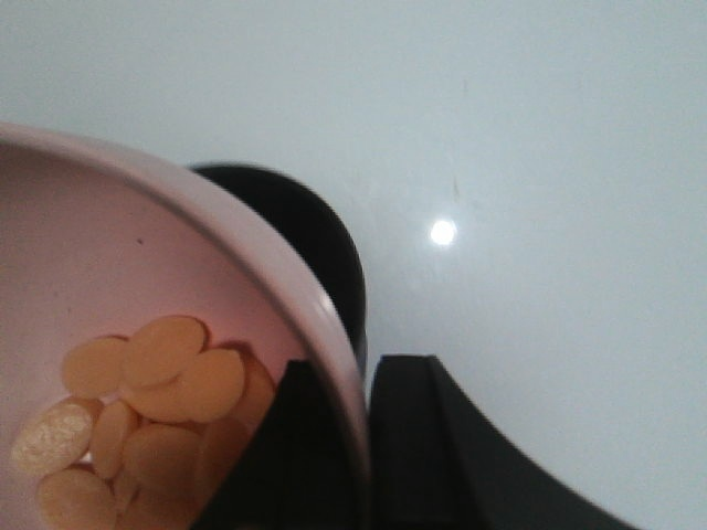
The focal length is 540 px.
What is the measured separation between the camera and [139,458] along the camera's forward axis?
0.15 m

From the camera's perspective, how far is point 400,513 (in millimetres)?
74

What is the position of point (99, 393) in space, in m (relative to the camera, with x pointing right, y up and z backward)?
(-0.071, -0.040, -0.155)

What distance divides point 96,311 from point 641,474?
0.980 feet

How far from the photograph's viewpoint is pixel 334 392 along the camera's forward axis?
0.10 m

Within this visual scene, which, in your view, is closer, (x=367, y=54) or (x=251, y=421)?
(x=251, y=421)

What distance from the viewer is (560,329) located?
1.141ft

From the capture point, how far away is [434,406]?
9.8 cm

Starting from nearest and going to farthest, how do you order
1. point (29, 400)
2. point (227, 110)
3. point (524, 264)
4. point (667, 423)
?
point (29, 400) < point (667, 423) < point (524, 264) < point (227, 110)

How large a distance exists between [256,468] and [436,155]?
14.50 inches

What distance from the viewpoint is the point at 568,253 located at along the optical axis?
0.37 meters

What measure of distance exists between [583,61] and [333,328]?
42.9cm

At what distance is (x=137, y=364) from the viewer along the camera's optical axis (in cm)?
15.2

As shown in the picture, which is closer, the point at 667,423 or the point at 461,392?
the point at 461,392

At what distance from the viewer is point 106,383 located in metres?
0.15

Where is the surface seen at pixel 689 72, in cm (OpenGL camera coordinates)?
(26.8, 14.2, -43.2)

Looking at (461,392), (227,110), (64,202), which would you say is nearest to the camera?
(461,392)

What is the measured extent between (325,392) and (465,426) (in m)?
0.03

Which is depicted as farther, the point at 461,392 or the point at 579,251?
the point at 579,251

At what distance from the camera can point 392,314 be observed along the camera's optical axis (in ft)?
1.19

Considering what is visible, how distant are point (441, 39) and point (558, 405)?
319 millimetres

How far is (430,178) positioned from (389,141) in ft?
0.16

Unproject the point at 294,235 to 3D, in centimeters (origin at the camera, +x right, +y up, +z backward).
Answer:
(-3.5, 1.0, -34.1)
